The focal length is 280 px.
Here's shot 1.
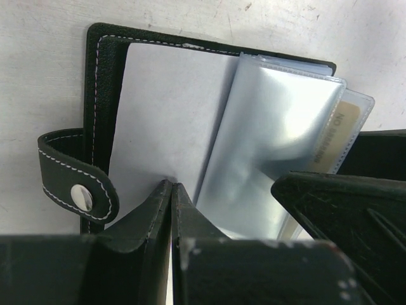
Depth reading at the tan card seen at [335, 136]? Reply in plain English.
The depth of the tan card seen at [335, 136] is 14.6 cm.

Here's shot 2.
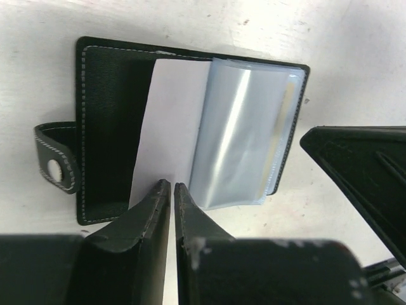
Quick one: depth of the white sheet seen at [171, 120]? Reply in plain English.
The white sheet seen at [171, 120] is at a depth of 16.0 cm.

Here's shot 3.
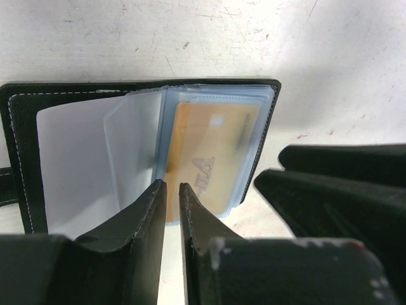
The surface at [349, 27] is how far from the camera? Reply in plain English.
The camera depth at the surface at [349, 27] is 20.1 cm.

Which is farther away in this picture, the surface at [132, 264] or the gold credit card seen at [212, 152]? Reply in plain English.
Of the surface at [132, 264] and the gold credit card seen at [212, 152], the more distant from the viewpoint is the gold credit card seen at [212, 152].

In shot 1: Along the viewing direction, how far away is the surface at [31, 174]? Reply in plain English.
The surface at [31, 174] appears at a camera distance of 10.8 cm.

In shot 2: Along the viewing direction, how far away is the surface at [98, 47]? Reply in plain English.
The photo places the surface at [98, 47] at a depth of 12.8 cm.

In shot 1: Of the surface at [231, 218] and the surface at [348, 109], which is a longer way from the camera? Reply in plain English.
Between the surface at [231, 218] and the surface at [348, 109], the one lying at greater depth is the surface at [231, 218].

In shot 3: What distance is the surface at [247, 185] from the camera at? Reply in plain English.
The camera's distance to the surface at [247, 185] comes out to 21.2 cm.

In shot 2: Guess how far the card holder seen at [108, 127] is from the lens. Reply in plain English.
From the lens, the card holder seen at [108, 127] is about 14.3 cm away.

